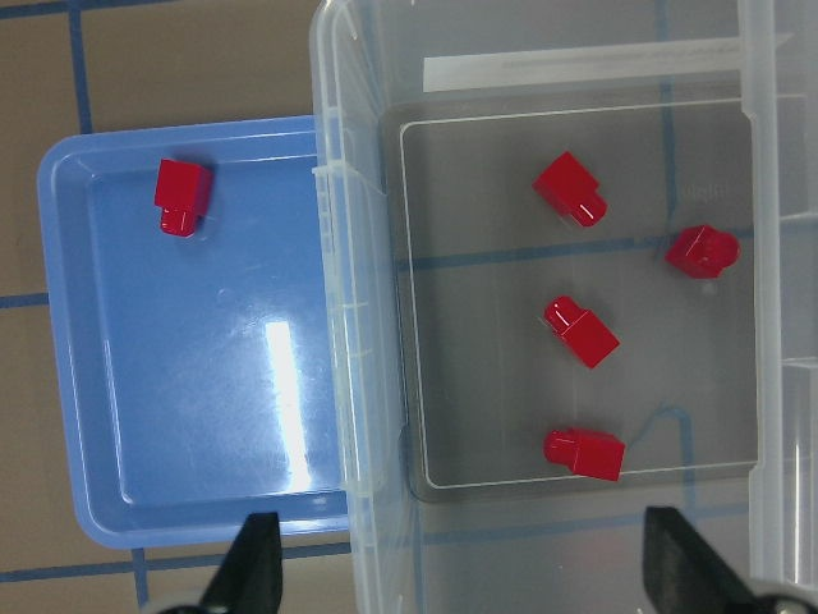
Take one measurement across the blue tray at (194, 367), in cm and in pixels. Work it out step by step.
Real span ≈ 33.6 cm
Edges: (173, 127), (208, 540)
Span in the image = √((208 - 173)² + (540 - 127)²) = 414 px
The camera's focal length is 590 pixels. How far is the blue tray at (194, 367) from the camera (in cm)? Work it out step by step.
Distance = focal length × real span / span in the image = 590 × 33.6 / 414 = 47.9 cm
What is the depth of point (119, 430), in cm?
50.5
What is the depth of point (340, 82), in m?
0.326
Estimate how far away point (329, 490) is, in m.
0.508
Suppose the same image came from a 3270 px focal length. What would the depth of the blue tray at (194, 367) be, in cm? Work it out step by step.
Distance = focal length × real span / span in the image = 3270 × 33.6 / 414 = 265.4 cm
